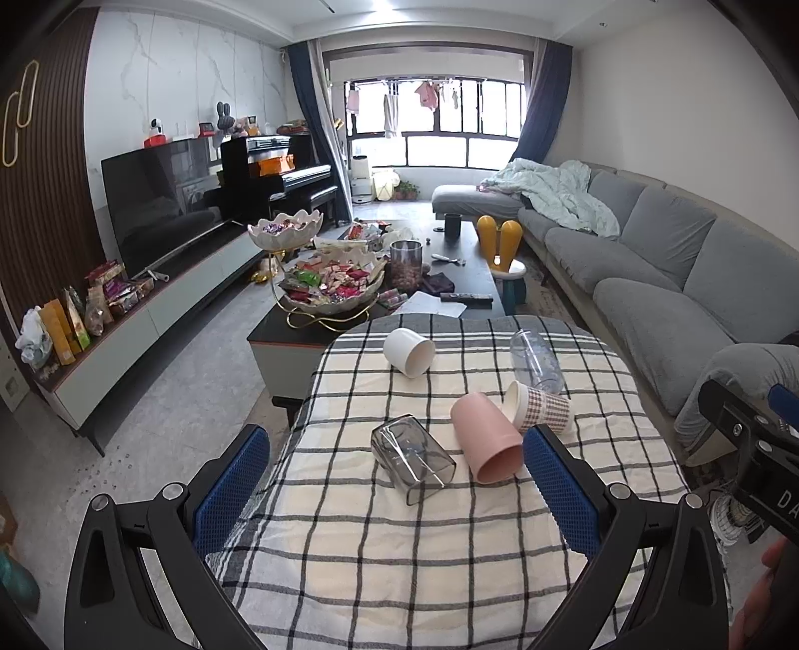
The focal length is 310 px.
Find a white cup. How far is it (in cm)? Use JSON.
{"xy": [412, 353], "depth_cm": 46.5}
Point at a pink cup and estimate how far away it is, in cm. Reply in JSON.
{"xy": [489, 441], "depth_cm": 31.8}
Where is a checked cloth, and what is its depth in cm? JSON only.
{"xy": [328, 560], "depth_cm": 26.1}
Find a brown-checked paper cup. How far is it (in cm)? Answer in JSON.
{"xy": [528, 407], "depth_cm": 36.0}
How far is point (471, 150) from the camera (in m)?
3.95
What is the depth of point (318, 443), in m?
0.39
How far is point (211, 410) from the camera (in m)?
1.07
